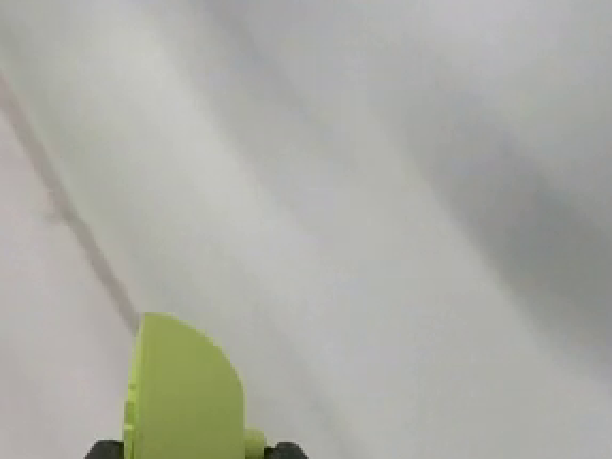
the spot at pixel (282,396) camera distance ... 38 centimeters
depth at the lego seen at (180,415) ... 14 centimeters
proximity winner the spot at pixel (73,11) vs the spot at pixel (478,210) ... The spot at pixel (478,210)
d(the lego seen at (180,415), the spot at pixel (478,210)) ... 18 centimeters
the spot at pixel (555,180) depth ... 28 centimeters
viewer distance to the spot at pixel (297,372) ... 37 centimeters
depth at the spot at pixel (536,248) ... 29 centimeters
